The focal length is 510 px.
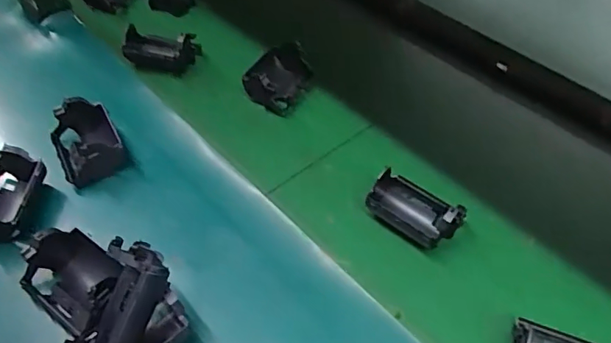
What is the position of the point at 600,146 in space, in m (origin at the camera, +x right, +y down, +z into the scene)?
(0.289, -0.025, 0.504)

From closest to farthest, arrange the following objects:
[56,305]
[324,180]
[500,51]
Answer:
[56,305]
[324,180]
[500,51]

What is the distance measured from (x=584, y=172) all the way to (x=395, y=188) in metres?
0.19

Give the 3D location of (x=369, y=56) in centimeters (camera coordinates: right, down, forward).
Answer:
(7.8, -14.1, 63.0)

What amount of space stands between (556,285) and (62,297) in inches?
14.60

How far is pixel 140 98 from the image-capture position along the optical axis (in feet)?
1.69

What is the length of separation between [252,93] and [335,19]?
0.21 metres

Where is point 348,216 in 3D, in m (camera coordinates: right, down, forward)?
(0.037, 0.039, 0.447)

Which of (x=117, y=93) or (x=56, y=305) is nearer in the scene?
(x=56, y=305)

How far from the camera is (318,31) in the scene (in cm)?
66.5

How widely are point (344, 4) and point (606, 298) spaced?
1.592 ft

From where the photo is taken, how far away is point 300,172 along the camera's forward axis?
18.89 inches

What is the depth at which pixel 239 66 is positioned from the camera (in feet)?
1.81

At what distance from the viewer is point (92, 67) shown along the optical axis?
55.0 cm

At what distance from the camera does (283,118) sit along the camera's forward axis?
51.7cm

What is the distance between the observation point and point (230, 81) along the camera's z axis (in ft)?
1.82

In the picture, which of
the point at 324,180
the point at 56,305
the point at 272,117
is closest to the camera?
the point at 56,305

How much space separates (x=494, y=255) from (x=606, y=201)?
136 millimetres

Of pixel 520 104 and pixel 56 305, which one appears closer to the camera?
pixel 56 305

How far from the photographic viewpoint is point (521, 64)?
22.72 inches

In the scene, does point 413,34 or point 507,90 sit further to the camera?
point 413,34

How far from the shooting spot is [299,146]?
50.0 cm

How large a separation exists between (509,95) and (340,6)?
26.4 centimetres
